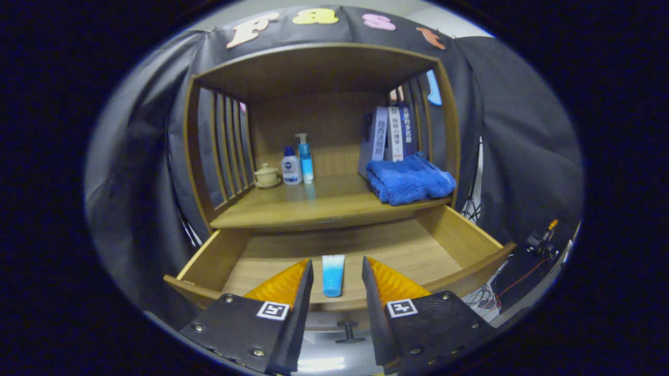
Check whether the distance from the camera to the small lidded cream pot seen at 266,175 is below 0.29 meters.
No
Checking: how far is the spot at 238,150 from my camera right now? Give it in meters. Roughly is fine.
0.51
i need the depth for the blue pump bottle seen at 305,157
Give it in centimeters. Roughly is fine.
59
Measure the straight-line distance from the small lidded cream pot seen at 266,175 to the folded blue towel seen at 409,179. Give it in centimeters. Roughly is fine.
46
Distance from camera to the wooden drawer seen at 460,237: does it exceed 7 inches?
Yes
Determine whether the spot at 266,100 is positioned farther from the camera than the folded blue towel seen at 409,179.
Yes
